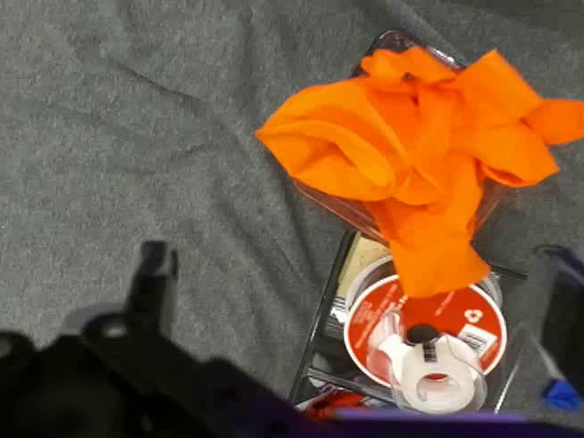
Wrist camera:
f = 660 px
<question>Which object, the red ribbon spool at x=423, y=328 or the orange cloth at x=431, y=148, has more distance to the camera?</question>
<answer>The red ribbon spool.</answer>
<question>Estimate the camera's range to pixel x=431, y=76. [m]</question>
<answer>About 0.402 metres.</answer>
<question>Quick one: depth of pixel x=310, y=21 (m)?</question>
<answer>About 0.445 metres.</answer>
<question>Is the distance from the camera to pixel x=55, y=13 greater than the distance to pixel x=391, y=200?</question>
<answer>Yes.</answer>
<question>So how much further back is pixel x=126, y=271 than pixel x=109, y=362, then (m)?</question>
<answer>About 0.396 metres.</answer>
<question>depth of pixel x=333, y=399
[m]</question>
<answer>About 0.477 metres.</answer>
